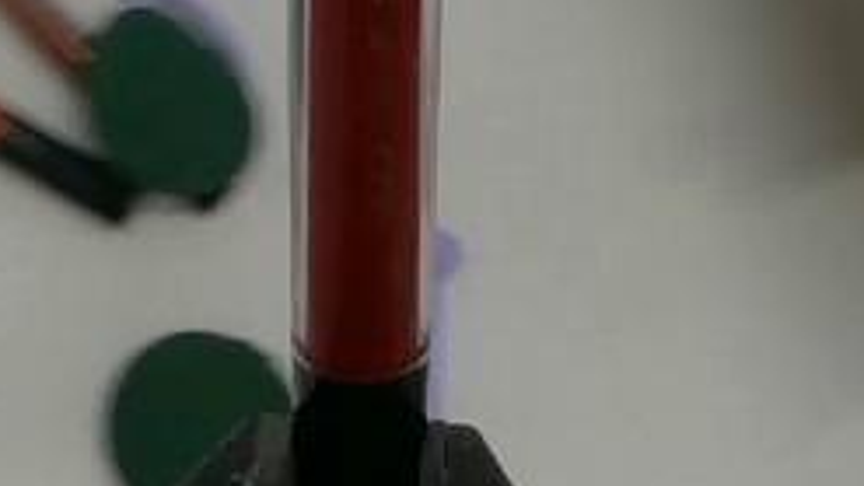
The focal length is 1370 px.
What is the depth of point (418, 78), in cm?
11.9
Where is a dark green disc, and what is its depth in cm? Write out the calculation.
Location: (190, 386)
Opposite edges: (112, 458), (254, 350)
Apparent span = sqrt((254 - 112)^2 + (458 - 350)^2) = 178 px
True span ≈ 4.5 cm
Distance = focal length * true span / apparent span = 1370 * 4.5 / 178 = 34.6 cm
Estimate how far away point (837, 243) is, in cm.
45.4
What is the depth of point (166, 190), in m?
0.343
